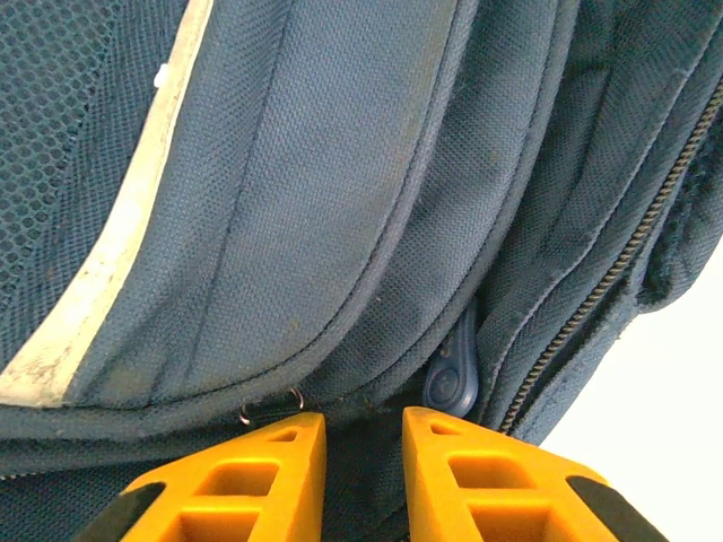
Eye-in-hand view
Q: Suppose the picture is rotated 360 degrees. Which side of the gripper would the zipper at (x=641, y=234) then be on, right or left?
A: Right.
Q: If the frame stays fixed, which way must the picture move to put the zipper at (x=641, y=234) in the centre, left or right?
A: Left.
